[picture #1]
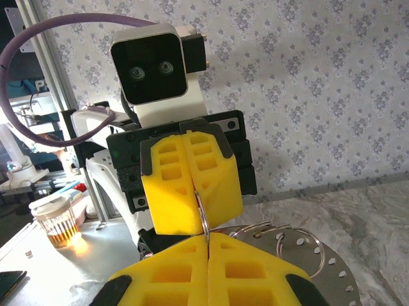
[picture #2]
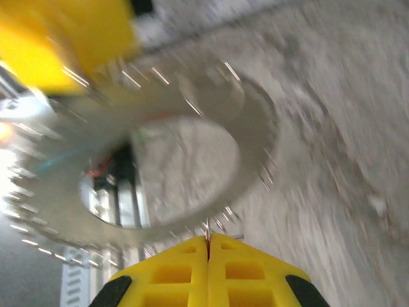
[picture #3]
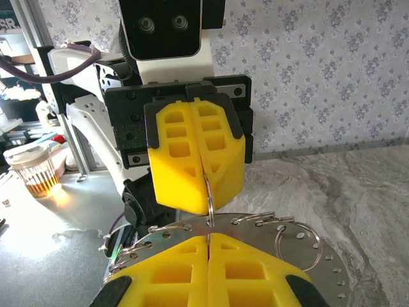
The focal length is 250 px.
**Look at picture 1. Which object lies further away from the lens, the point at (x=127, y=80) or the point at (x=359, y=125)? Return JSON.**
{"answer": "point at (x=359, y=125)"}

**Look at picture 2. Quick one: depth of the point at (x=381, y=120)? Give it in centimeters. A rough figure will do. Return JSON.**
{"answer_cm": 38}

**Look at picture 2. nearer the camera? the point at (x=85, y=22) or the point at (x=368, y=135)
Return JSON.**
{"answer": "point at (x=85, y=22)"}

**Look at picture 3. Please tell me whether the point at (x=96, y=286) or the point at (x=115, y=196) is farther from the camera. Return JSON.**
{"answer": "point at (x=115, y=196)"}

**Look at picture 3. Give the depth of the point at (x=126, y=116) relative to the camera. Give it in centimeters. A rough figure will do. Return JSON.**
{"answer_cm": 17}

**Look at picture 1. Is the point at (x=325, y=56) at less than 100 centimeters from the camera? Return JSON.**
{"answer": true}

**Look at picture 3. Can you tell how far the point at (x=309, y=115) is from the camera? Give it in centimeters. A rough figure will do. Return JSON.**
{"answer_cm": 73}

